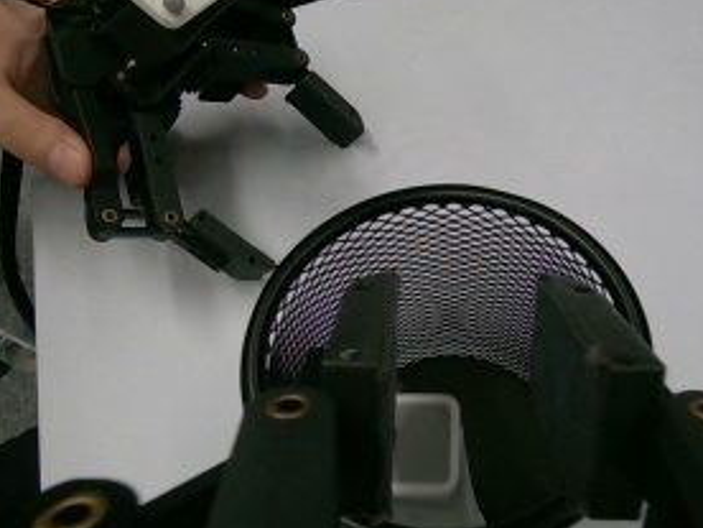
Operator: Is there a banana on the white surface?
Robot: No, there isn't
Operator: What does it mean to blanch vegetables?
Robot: Boil briefly, then cool in ice water
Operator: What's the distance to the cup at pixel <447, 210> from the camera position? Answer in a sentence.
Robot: Along the camera's viewing axis, the cup at pixel <447, 210> is 0.148m out.
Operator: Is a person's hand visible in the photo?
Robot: Yes, at the top left
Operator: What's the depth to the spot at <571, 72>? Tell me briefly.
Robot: The spot at <571, 72> appears at a camera distance of 0.313m.
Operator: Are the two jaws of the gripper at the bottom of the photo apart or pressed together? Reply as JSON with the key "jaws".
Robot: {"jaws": "apart"}
